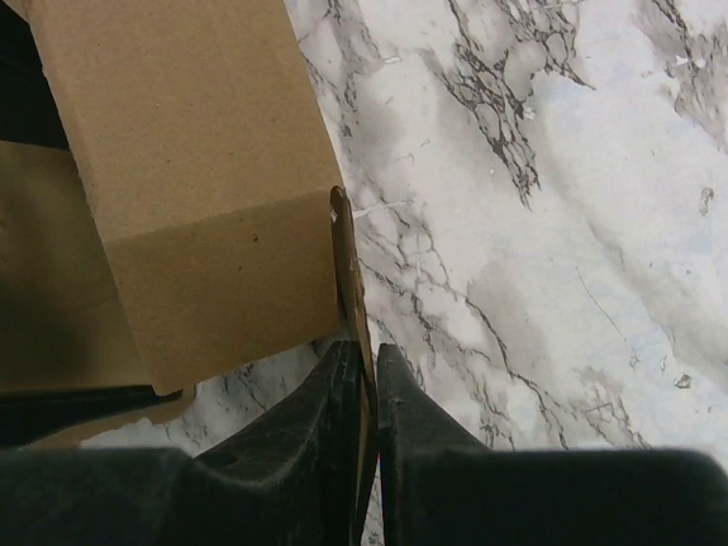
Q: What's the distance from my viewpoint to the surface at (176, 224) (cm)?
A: 10.8cm
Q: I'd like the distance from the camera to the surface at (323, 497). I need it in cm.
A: 8.2cm
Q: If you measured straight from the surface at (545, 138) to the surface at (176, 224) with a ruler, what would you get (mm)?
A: 166mm
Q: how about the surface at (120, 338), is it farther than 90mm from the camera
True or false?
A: true
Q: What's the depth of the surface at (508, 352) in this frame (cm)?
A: 21.9cm
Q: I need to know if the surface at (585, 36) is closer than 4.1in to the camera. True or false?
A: false
